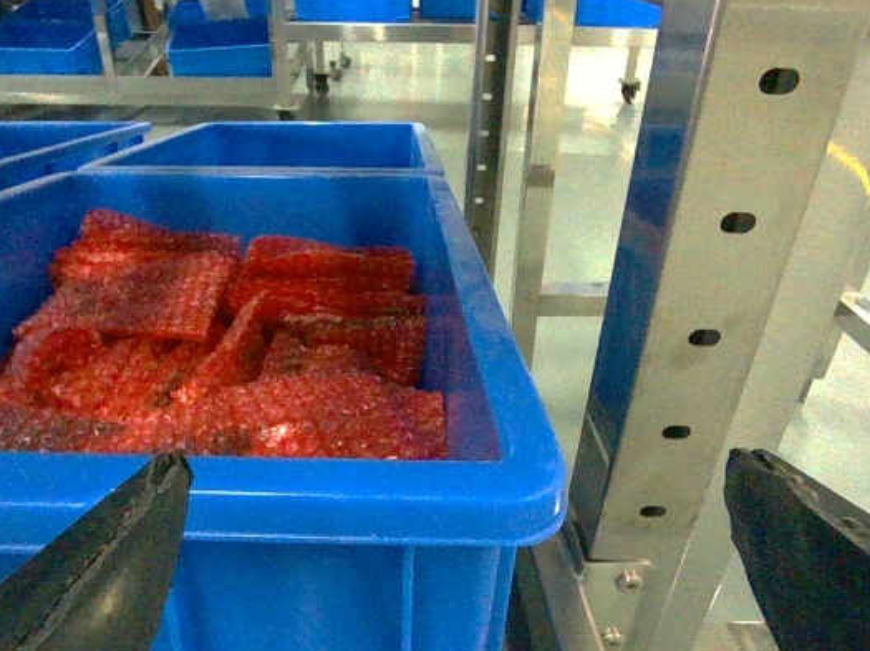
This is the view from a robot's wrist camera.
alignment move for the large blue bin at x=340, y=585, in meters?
0.025 m to the left and 0.088 m down.
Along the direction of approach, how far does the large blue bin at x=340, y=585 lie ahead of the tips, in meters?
0.050 m.
